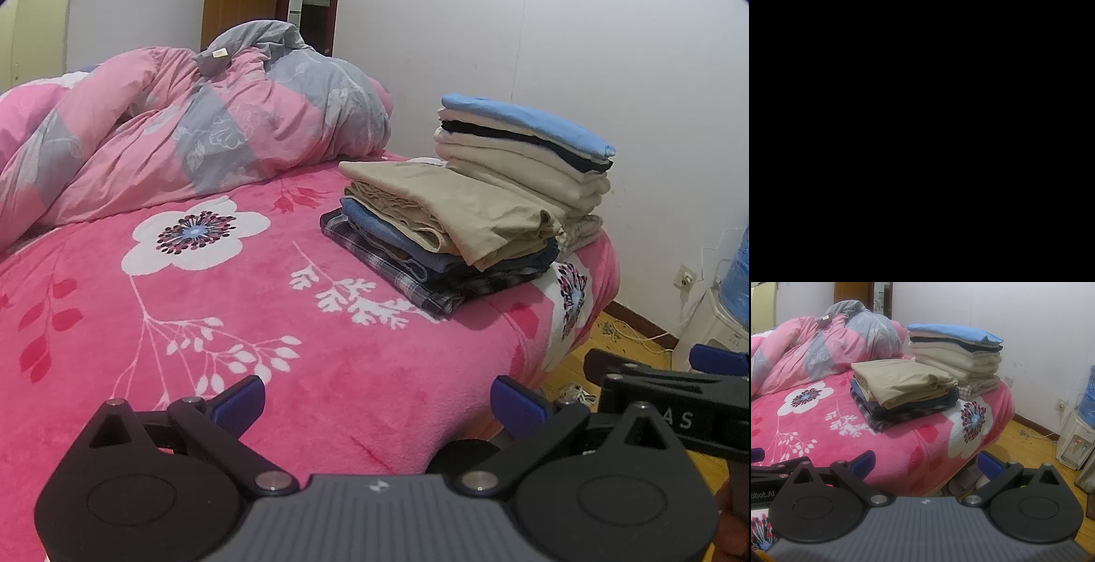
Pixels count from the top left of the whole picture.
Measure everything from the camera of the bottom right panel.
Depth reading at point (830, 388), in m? 0.543
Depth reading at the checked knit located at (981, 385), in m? 0.510
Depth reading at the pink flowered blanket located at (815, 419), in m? 0.360
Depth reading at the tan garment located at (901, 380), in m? 0.328
